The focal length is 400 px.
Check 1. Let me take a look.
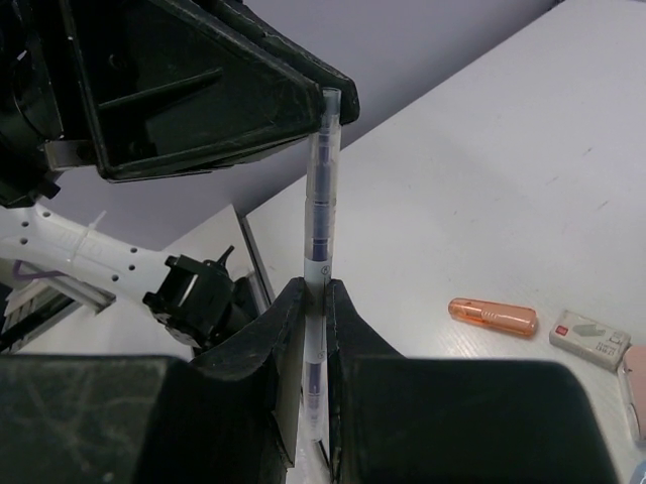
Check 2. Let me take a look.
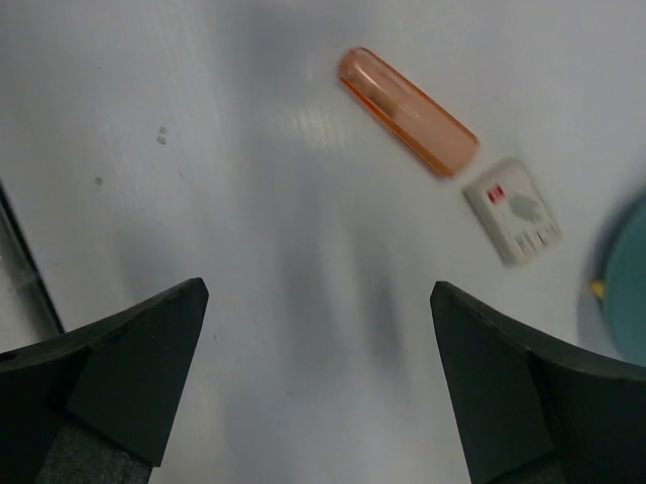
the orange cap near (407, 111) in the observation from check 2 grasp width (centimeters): 2.4
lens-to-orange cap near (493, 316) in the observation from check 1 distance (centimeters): 38.8
